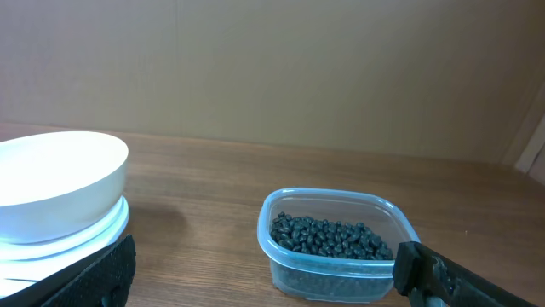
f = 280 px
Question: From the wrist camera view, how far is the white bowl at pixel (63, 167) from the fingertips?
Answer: approximately 38.6 cm

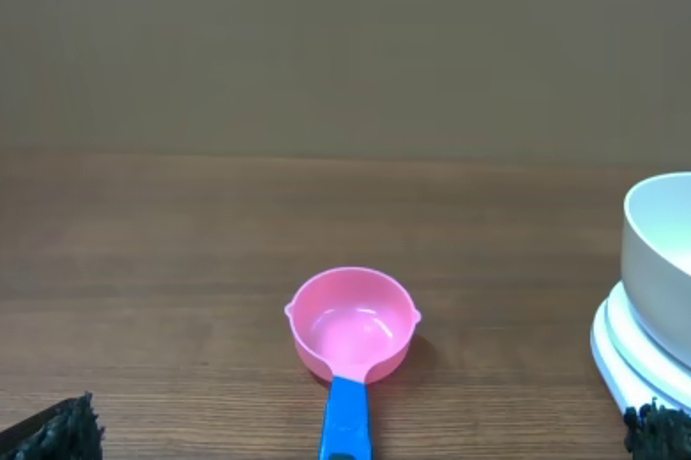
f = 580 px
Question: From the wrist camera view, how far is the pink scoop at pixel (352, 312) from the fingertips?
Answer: approximately 27.5 cm

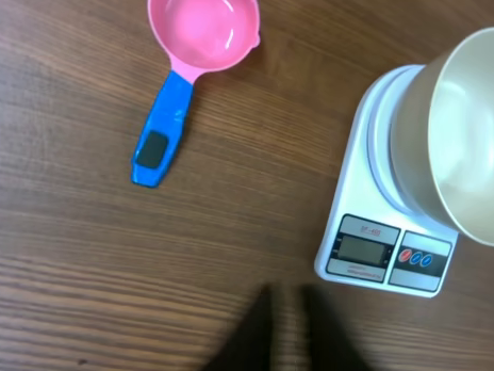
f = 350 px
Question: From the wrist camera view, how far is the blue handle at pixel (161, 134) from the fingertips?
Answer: approximately 18.5 cm

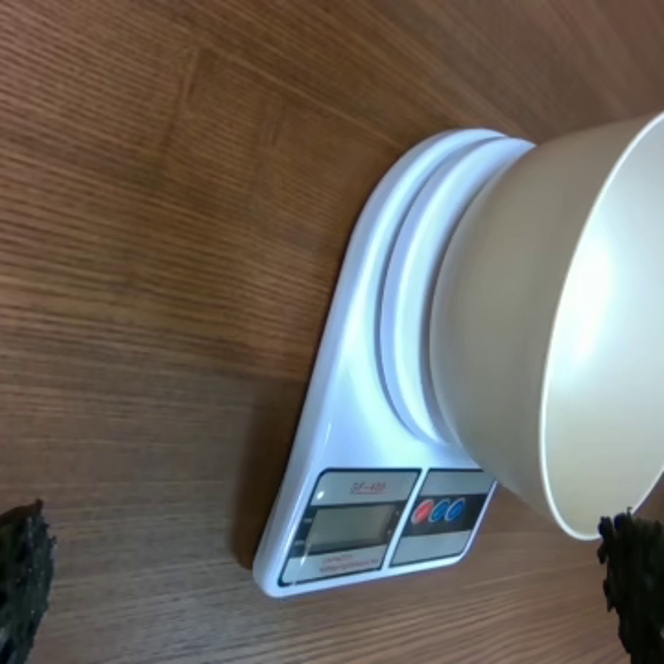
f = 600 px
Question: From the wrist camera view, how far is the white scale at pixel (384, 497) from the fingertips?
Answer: approximately 18.4 cm

